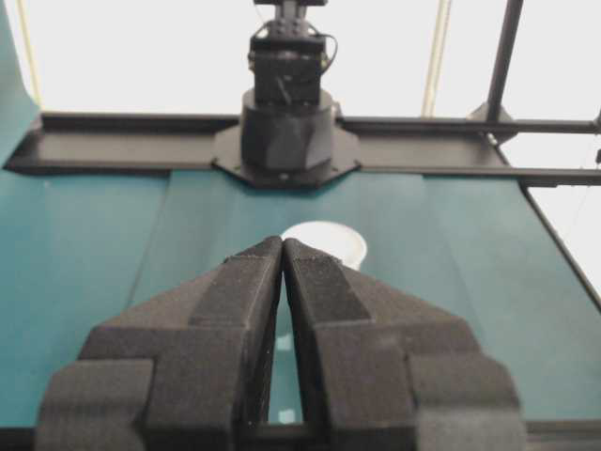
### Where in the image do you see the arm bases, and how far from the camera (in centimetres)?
column 286, row 132, 72.6 centimeters

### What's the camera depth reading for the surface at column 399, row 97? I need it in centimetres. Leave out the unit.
110.8

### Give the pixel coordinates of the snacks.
snacks not found

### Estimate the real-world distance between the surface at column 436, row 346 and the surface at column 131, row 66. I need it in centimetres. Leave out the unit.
106.3

